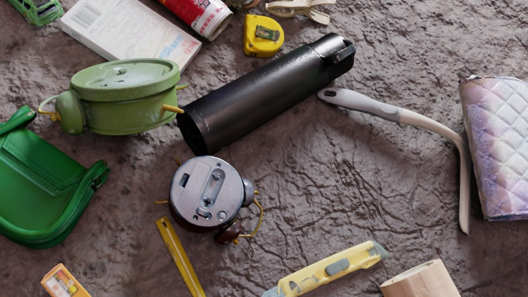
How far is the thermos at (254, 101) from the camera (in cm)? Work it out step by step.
Opposite edges: (182, 138), (354, 47)
True size parallel to the image plane ≈ 24.3 cm
Apparent size = √((354 - 182)² + (138 - 47)²) = 195 px
Focal length ≈ 540 px
Distance from the camera = focal length · true size / apparent size = 540 · 24.3 / 195 = 67.3 cm
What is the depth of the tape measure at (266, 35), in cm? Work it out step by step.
Opposite edges: (263, 16), (263, 57)
True size parallel to the image plane ≈ 5.7 cm
Apparent size = 57 - 16 = 41 px
Distance from the camera = focal length · true size / apparent size = 540 · 5.7 / 41 = 75.1 cm
